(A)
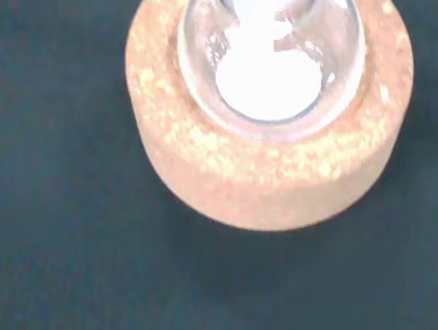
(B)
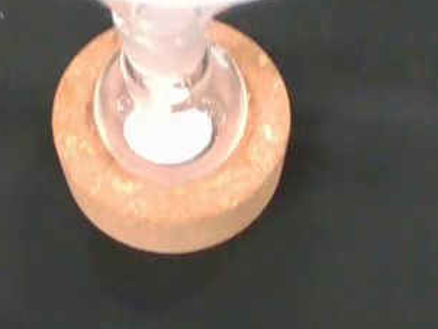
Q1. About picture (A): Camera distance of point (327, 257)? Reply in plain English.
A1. Roughly 237 mm from the viewpoint.

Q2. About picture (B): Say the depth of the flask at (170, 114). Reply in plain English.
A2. Looks like 284 mm.

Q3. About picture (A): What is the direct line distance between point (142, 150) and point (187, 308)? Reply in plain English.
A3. Around 51 mm.

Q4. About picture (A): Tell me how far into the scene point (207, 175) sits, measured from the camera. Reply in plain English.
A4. That's 224 mm.

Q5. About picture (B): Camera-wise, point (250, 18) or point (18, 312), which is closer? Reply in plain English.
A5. Point (18, 312) is closer.

